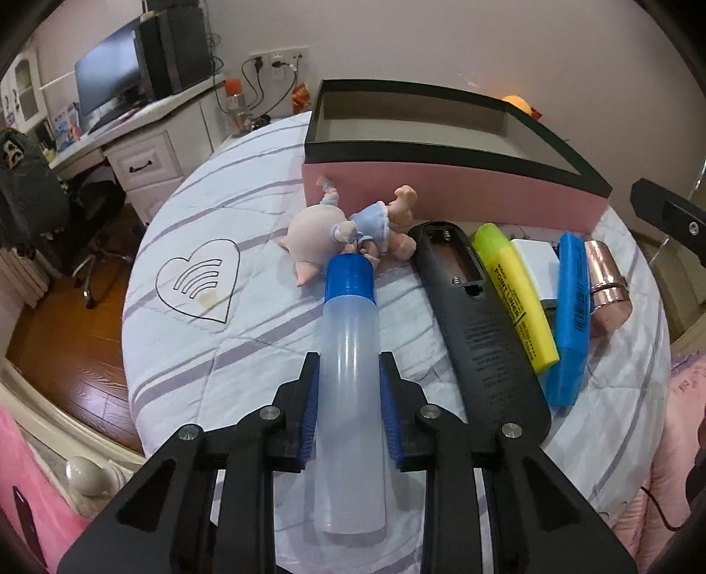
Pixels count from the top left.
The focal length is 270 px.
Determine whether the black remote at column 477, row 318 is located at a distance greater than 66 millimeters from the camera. yes
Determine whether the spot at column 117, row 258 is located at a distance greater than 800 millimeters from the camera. yes
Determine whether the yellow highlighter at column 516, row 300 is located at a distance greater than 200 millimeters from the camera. no
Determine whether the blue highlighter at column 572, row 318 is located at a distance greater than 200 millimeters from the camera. no
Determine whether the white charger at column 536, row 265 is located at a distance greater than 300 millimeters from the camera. no
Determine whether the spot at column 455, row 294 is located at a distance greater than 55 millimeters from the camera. yes
